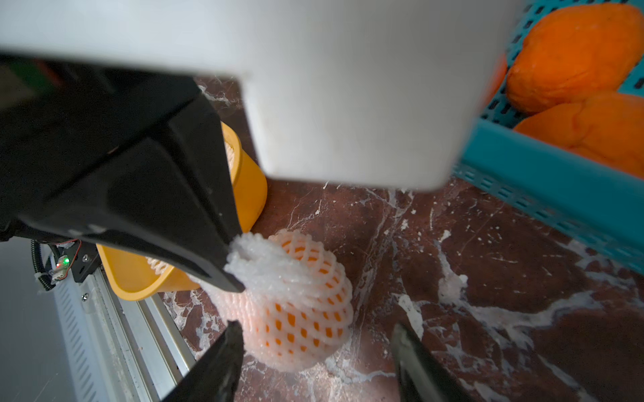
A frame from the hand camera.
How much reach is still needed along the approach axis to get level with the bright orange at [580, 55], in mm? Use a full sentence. Along where the gripper points, the separation between its tips and the bright orange at [580, 55] is 81 mm.
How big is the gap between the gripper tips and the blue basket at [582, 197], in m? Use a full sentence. The straight-line distance between the gripper tips and the blue basket at [582, 197] is 0.10 m.
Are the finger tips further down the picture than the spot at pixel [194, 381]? No.
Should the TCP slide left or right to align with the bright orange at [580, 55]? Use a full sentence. To grasp the bright orange at [580, 55], the jaws have to slide right.
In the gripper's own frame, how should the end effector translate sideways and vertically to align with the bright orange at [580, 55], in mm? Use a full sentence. To center the bright orange at [580, 55] on the tool axis, the gripper moves 142 mm to the right and 100 mm up.
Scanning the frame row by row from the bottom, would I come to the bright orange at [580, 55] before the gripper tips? No.
